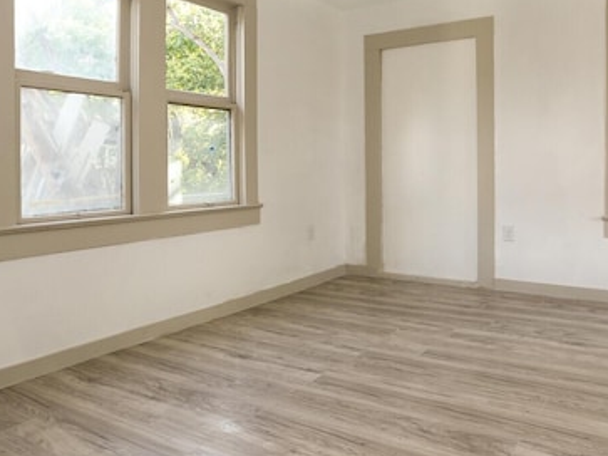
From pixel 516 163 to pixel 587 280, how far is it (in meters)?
1.08

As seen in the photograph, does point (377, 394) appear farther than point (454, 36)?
No

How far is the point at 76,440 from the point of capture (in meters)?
2.29

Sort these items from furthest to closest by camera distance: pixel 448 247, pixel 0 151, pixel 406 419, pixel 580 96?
1. pixel 448 247
2. pixel 580 96
3. pixel 0 151
4. pixel 406 419

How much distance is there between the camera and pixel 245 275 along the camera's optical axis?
415cm

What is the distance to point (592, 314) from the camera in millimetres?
3515

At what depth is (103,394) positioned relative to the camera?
271 cm

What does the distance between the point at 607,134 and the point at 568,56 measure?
0.70 meters

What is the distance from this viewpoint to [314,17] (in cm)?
462

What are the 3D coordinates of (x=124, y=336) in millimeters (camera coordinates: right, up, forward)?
(-1028, -623, 3374)

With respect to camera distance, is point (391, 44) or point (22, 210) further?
point (391, 44)

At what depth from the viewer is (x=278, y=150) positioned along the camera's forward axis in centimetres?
437

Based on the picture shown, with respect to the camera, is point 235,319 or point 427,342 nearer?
point 427,342

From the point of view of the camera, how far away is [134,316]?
11.3ft

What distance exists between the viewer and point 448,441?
203 cm

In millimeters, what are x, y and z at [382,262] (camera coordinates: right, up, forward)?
(773, -321, 4991)

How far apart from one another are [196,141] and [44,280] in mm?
1336

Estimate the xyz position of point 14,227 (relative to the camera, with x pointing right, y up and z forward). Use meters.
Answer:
(-1.40, 0.02, 2.84)

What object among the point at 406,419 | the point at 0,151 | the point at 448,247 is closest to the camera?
the point at 406,419

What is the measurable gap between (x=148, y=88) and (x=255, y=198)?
118 cm

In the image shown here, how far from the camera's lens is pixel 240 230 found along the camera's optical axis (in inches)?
161

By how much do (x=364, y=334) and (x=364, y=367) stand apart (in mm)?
559

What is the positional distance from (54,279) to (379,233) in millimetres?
2793
